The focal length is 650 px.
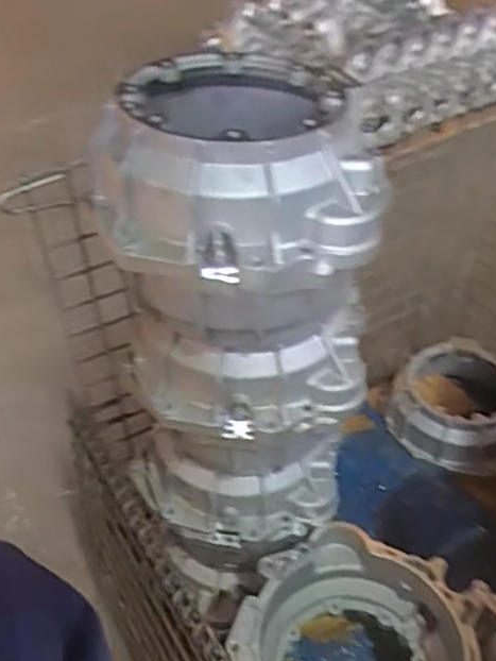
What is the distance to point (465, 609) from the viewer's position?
0.913 m

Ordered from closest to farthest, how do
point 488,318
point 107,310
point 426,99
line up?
1. point 107,310
2. point 488,318
3. point 426,99

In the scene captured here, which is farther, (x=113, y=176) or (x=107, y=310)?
(x=107, y=310)

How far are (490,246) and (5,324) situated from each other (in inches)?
53.05

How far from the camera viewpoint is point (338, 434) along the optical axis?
3.550 ft

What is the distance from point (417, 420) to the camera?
138.1 centimetres

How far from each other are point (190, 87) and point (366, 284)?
587 millimetres

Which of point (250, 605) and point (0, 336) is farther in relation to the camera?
point (0, 336)

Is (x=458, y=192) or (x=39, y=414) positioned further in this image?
(x=39, y=414)

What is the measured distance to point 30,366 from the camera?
71.15 inches

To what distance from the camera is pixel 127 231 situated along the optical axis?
0.676 m

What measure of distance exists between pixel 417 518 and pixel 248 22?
6.573 feet

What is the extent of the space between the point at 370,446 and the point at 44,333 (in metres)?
0.930

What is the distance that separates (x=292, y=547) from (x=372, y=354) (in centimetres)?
65.2

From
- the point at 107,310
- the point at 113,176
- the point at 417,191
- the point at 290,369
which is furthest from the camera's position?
the point at 417,191

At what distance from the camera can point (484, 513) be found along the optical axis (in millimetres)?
1297

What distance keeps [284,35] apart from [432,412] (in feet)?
5.817

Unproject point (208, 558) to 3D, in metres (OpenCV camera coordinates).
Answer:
(-0.069, 0.397, 1.116)

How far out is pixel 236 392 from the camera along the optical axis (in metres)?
0.814

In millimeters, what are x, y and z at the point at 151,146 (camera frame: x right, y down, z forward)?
(-92, -175, 642)

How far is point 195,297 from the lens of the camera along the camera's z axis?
27.24 inches

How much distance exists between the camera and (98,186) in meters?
0.715

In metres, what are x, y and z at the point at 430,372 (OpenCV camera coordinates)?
(0.432, 0.100, 1.528)
